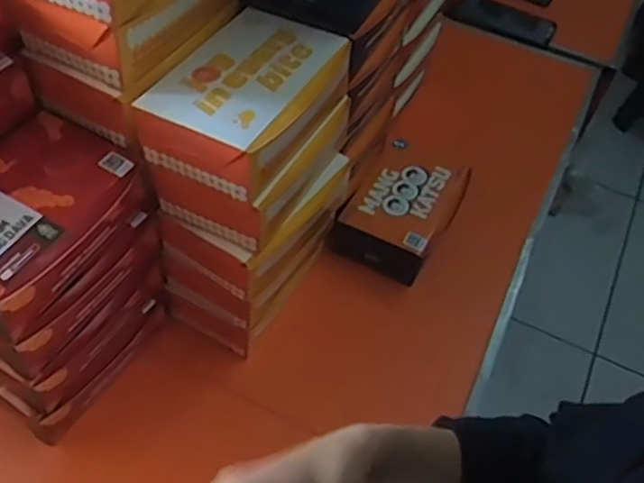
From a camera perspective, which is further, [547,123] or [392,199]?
[547,123]

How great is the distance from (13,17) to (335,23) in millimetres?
273

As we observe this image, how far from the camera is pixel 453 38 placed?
117.6 cm

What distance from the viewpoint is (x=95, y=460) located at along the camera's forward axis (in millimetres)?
727

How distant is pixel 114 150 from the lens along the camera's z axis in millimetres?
581

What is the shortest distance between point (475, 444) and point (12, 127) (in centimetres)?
45.5

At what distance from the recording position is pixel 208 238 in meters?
0.61

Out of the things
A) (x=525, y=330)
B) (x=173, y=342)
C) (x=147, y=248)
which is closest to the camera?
(x=147, y=248)

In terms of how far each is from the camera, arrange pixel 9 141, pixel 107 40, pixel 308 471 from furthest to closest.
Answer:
pixel 9 141
pixel 107 40
pixel 308 471

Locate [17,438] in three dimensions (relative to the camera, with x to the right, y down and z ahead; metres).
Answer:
(-0.330, 0.213, 0.717)

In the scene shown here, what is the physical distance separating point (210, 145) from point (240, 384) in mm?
320

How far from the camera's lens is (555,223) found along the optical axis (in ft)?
5.11

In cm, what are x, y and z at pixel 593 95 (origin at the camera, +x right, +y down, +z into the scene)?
(50.7, -27.3, 123.6)

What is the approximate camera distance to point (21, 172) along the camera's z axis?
55.1 cm

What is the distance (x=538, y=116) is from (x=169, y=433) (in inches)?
37.29

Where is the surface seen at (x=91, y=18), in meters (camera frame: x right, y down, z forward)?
(-0.172, -0.167, 0.495)

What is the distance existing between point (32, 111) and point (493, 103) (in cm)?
94.2

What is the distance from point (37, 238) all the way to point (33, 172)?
7.1 cm

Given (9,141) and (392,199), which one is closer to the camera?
(9,141)

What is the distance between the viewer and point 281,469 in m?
0.33

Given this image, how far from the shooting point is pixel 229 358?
74.0 centimetres

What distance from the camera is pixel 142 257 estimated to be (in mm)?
645

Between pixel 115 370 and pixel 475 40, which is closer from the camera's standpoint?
pixel 115 370
